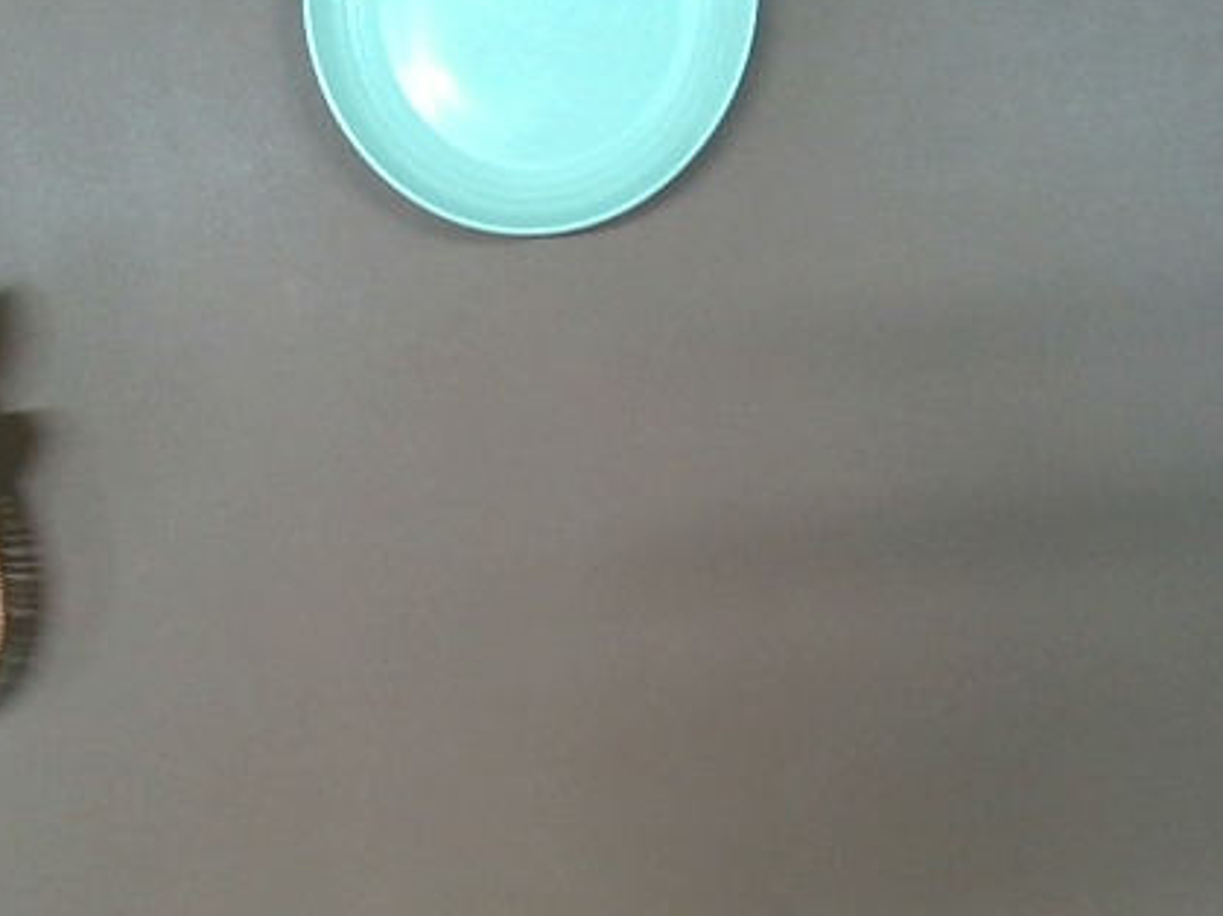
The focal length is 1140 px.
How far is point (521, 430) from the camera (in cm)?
57.0
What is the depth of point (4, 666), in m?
0.616
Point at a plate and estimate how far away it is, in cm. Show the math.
Position in the image: (526, 33)
Endpoints: (310, 51), (748, 51)
Apparent size = 748 - 310 = 438 px
Actual size ~ 19.3 cm
Distance from the camera = focal length * actual size / apparent size = 1140 * 19.3 / 438 = 50.2 cm
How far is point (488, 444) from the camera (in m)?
0.573
